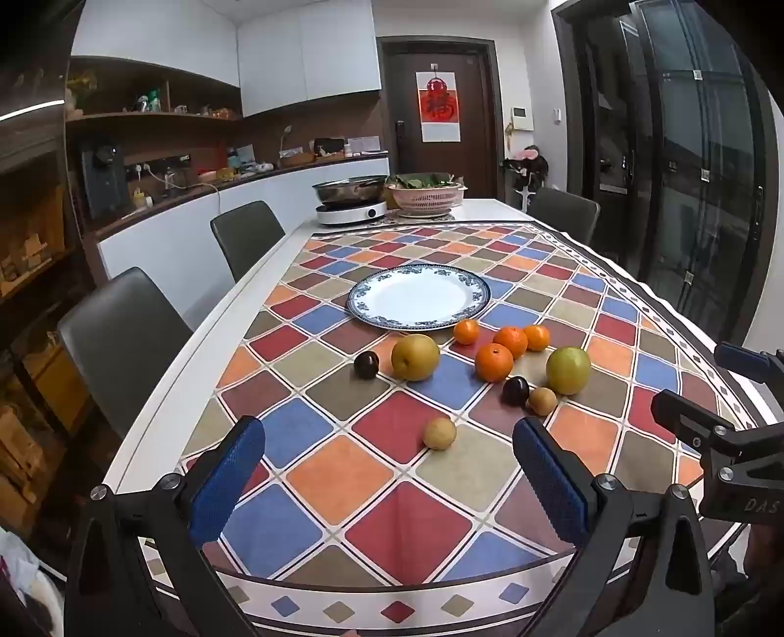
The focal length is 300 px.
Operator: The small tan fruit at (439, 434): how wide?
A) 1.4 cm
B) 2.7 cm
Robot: B
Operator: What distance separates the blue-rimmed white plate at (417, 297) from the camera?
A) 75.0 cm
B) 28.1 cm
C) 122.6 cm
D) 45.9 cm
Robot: D
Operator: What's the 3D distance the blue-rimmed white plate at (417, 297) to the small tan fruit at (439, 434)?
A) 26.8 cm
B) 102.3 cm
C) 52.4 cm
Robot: A
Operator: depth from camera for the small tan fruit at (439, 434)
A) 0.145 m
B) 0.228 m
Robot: B
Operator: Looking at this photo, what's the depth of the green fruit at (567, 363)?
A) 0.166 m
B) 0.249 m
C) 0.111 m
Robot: B
